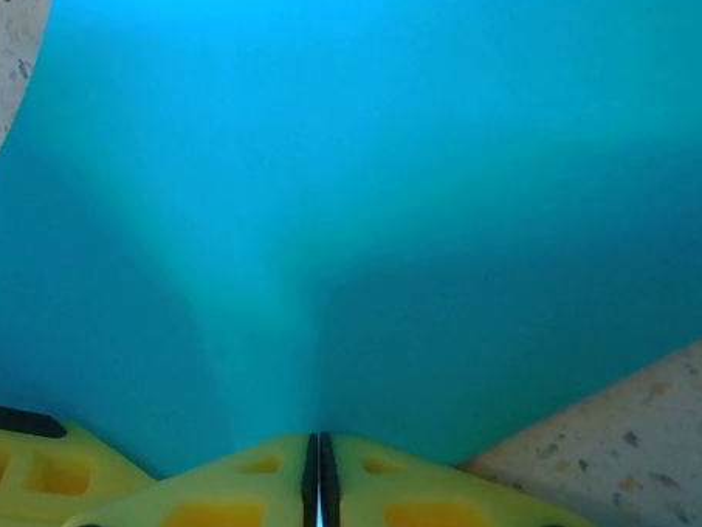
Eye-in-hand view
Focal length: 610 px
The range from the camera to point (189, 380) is 0.105 metres.
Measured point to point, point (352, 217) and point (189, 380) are 0.048 metres apart.
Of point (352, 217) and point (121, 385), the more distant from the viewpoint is point (121, 385).
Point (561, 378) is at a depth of 0.068 metres.
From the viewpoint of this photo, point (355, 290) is 0.080 metres away.
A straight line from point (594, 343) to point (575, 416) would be 0.011 metres long.
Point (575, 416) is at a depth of 0.070 metres.
